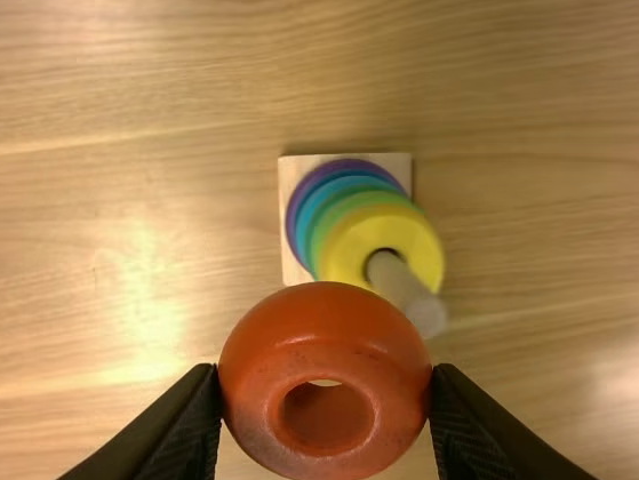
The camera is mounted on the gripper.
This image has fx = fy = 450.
point-to-point distance the surface at <465, 172>–the peg at <408, 296> (millimeters): 199
the peg at <408, 296> range from camera (millimeters): 133
measured depth of the surface at <444, 175> (millimeters): 306
